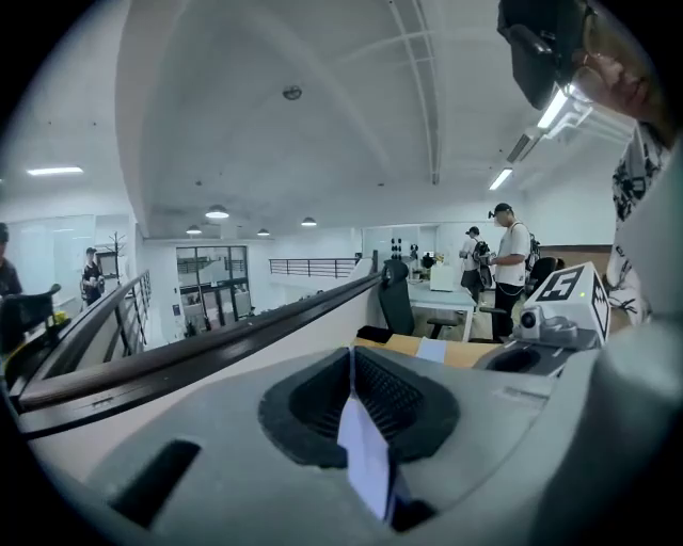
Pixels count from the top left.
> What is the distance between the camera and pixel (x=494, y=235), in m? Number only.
3.75
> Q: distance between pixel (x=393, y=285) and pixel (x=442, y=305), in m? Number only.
0.65
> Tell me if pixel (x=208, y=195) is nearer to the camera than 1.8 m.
nope
